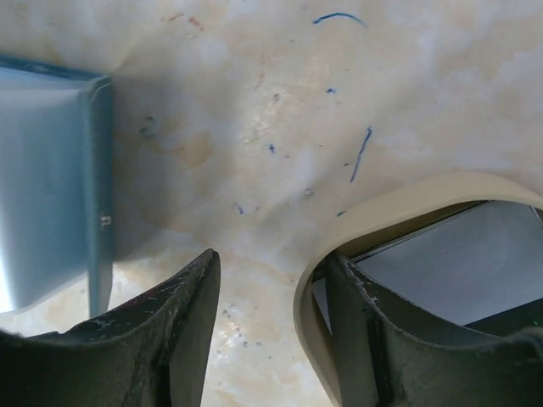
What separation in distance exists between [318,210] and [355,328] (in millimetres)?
81

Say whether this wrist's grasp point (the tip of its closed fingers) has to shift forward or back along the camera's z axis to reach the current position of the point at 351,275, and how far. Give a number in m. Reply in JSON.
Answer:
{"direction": "back", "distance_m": 0.038}

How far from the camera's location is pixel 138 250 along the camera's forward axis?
20.3cm

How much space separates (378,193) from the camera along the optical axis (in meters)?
0.16

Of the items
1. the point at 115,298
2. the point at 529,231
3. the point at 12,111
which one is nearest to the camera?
the point at 529,231

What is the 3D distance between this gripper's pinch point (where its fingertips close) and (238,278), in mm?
48

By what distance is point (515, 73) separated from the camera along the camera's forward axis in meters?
0.13

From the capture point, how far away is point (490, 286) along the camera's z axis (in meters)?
0.13

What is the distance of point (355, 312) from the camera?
92 millimetres

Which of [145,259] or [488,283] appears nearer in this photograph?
[488,283]

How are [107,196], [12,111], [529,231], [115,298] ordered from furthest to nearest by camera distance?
1. [115,298]
2. [107,196]
3. [12,111]
4. [529,231]

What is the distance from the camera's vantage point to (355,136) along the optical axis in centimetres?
15.3

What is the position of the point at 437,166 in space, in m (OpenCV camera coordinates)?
(0.068, -0.015, 0.148)

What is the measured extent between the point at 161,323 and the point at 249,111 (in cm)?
10.8

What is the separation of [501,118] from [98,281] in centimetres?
19.4

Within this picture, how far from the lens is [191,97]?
6.63 inches

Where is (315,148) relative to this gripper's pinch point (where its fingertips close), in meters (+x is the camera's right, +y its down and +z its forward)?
(0.019, -0.045, 0.011)

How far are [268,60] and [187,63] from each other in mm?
38

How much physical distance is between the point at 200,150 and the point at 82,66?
0.07 meters

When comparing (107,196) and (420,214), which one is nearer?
(420,214)

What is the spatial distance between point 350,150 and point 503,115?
0.193 feet

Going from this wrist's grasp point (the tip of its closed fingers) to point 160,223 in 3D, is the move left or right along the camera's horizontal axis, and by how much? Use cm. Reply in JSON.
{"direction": "left", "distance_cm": 5.8}

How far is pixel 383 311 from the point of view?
0.276 ft

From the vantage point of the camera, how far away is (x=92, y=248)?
0.585ft

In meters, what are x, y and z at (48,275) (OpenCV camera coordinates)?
(-0.098, 0.032, 0.163)

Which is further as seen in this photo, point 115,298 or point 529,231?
point 115,298

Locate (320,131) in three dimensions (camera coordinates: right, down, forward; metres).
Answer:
(0.021, -0.031, 0.157)
